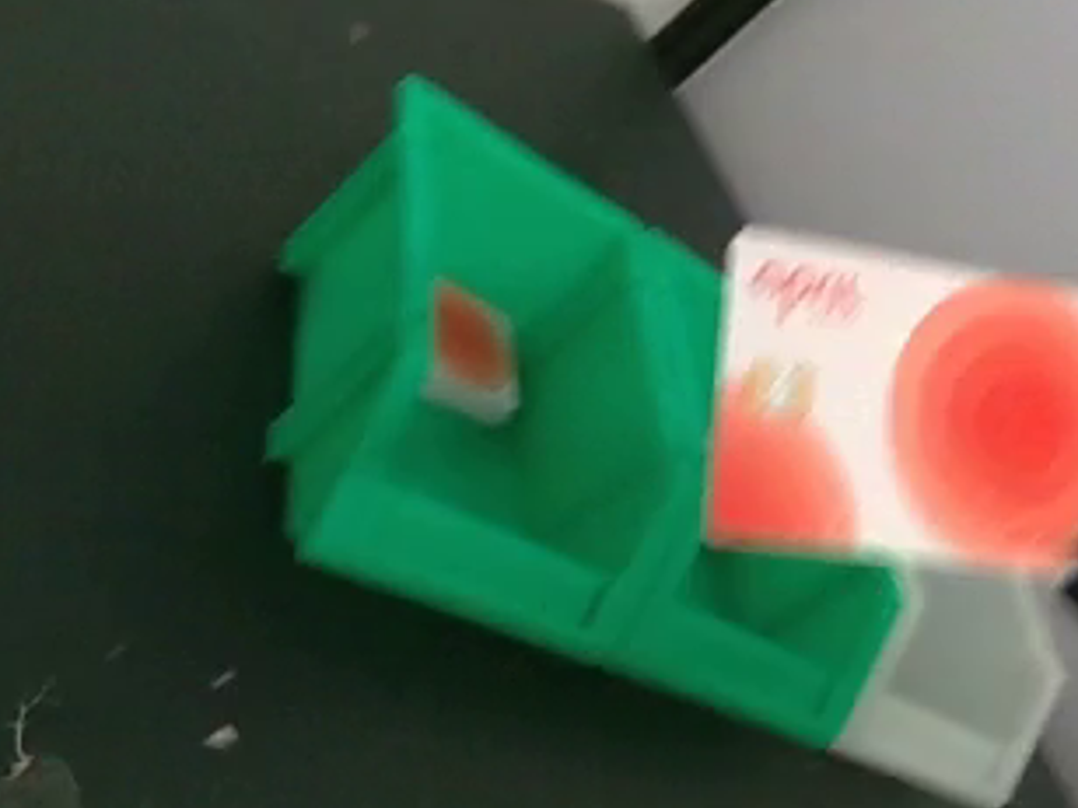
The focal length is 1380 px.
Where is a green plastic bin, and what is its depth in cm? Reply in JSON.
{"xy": [498, 229], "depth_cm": 54.1}
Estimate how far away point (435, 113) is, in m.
0.495
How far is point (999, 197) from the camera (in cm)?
87.2
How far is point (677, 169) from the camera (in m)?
0.846
